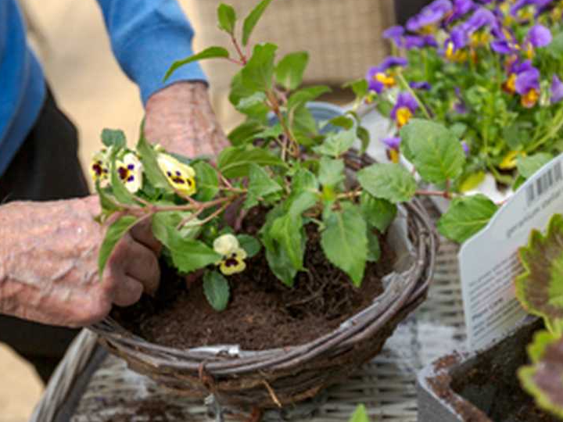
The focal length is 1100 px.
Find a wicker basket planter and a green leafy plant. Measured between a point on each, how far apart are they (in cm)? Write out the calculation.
Wicker basket planter: at (299, 360), depth ≈ 70.4 cm
Green leafy plant: at (271, 177), depth ≈ 79.5 cm
Offset across the image ≈ 11.9 cm
Depth offset = 79.5 − 70.4 = 9.1 cm
Distance = √(offset across the image² + depth offset²) = √(11.9² + 9.1²) = 15.0 cm
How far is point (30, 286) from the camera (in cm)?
78.7
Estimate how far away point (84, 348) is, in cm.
89.7
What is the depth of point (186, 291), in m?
0.831
